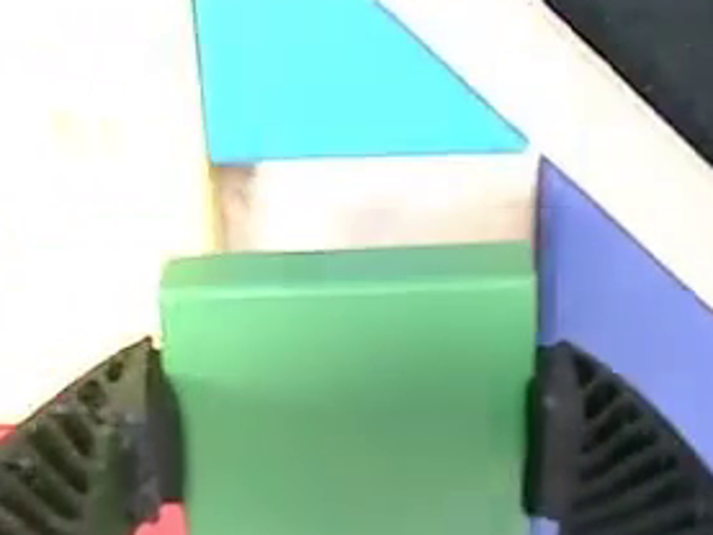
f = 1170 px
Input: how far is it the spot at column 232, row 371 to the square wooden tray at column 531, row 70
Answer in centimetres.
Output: 5 cm or so.
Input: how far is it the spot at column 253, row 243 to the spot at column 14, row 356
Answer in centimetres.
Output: 3 cm or so.
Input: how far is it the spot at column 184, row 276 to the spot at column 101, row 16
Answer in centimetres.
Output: 3 cm or so.
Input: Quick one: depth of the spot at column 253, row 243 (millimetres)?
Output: Depth: 140 mm.
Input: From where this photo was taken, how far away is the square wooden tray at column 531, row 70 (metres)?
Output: The camera is 0.13 m from the square wooden tray at column 531, row 70.
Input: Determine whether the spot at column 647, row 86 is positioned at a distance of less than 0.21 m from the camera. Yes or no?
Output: yes
